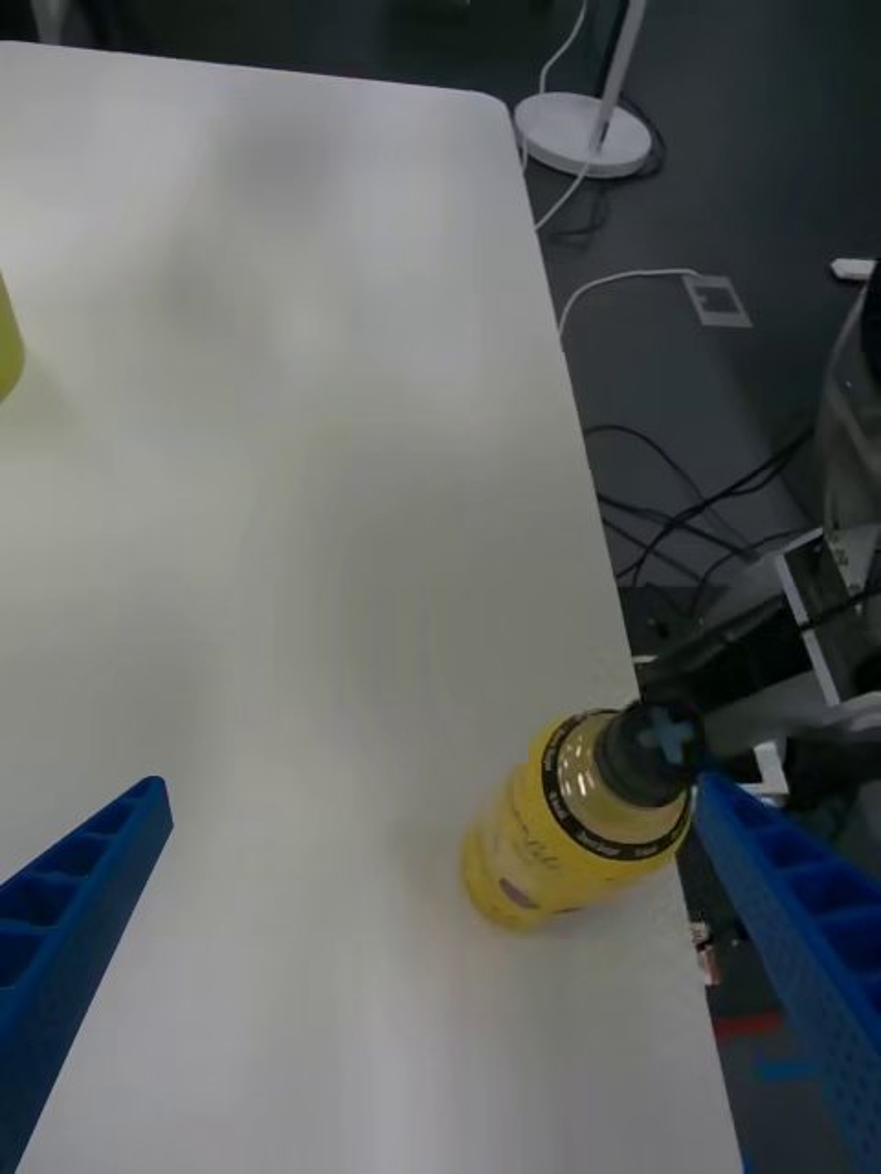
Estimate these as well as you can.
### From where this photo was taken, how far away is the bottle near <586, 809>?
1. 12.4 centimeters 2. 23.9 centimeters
2

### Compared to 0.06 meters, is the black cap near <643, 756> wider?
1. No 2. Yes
1

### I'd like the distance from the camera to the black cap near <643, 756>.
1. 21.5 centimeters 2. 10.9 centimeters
1

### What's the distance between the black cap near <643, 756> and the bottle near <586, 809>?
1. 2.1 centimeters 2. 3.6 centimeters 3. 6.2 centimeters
2

